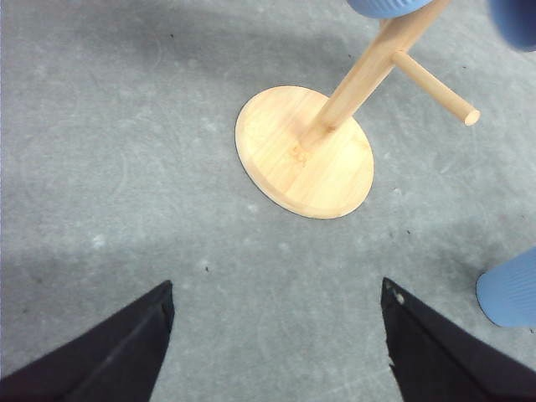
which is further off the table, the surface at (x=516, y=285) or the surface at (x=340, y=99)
The surface at (x=340, y=99).
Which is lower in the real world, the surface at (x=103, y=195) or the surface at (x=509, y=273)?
The surface at (x=103, y=195).
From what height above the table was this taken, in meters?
0.288 metres.
